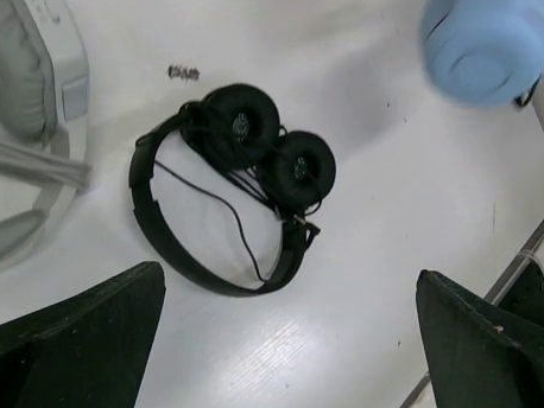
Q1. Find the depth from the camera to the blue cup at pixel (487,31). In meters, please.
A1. 0.251

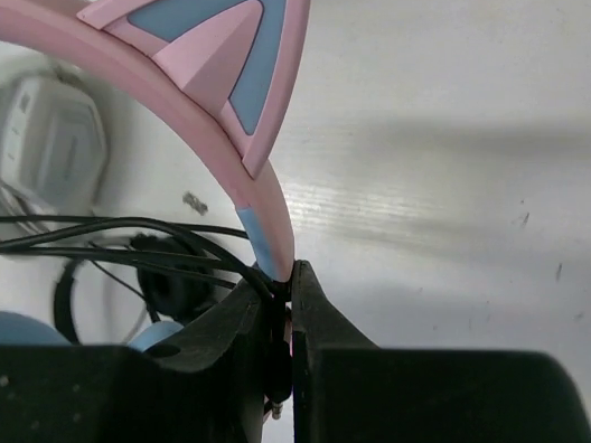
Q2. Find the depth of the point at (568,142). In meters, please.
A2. 0.268

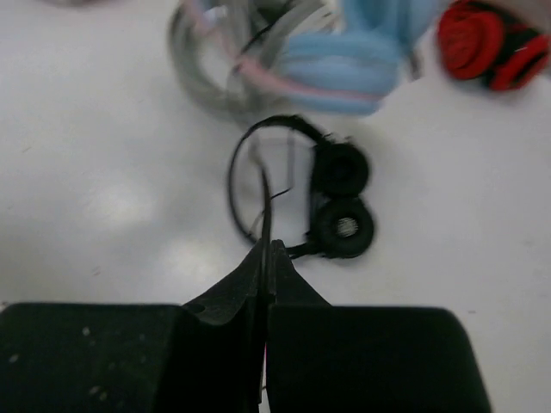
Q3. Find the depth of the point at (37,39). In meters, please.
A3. 0.428

